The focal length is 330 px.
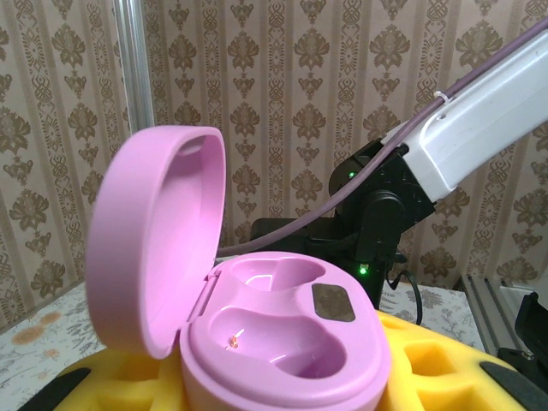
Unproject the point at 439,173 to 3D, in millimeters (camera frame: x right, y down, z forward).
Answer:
(124, -25, 252)

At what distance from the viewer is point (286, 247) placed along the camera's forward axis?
10.95 inches

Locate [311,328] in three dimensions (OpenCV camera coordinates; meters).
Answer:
(0.007, 0.024, 0.065)

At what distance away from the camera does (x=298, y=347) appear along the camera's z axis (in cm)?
6.5

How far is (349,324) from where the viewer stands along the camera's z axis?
2.58 inches

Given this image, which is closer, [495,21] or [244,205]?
[495,21]

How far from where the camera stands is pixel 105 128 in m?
0.709

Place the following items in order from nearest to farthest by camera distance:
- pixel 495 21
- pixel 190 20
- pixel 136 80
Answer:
pixel 495 21 → pixel 190 20 → pixel 136 80

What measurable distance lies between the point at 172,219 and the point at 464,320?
0.601 m

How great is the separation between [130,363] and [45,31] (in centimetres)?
70.4

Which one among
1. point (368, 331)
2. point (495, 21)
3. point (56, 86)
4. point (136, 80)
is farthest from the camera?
point (136, 80)

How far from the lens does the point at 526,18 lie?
0.519m

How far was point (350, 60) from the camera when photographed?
61.5cm

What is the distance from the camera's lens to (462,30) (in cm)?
54.8

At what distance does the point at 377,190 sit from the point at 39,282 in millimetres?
636

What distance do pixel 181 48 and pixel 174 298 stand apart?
0.753 metres

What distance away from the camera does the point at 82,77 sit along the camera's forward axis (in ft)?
2.106

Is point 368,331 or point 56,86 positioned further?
point 56,86

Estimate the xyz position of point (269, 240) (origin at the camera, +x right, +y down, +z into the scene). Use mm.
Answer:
(-6, 28, 273)

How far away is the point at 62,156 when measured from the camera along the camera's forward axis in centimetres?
62.1

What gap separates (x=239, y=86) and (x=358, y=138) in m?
0.269

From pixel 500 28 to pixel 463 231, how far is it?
1.161 feet
